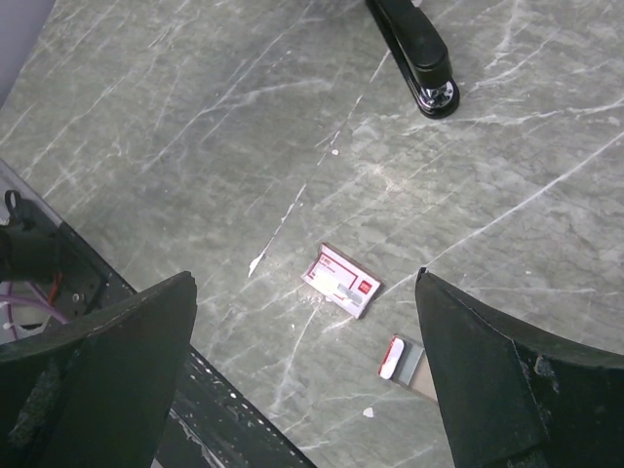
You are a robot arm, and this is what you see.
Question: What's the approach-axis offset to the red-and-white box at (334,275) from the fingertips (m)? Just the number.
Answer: 0.114

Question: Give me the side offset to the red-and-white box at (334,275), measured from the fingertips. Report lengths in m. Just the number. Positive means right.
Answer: 0.019

